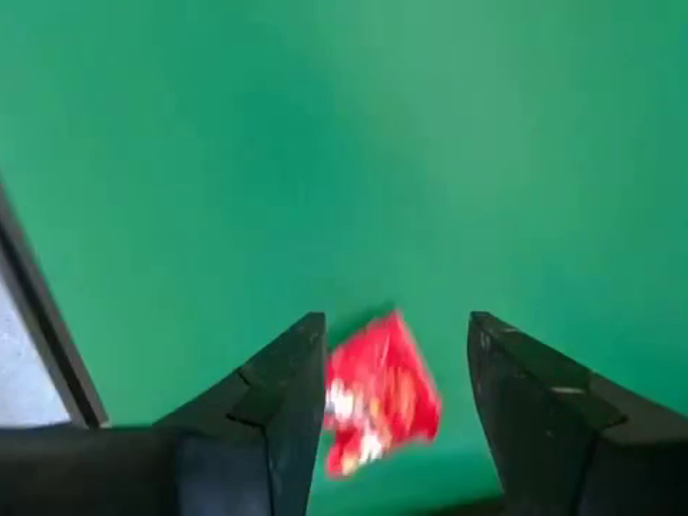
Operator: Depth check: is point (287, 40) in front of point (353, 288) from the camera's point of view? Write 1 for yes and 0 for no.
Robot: 1
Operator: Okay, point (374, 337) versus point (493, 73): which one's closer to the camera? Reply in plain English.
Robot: Point (493, 73) is the nearer one.
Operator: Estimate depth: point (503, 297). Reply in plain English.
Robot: Point (503, 297) sits about 9.7 in away.
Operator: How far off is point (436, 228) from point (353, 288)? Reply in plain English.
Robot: Estimated: 2.1 in.
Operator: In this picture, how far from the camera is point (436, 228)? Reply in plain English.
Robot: Its depth is about 9.2 in.
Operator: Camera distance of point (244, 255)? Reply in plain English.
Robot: 9.2 in or so.
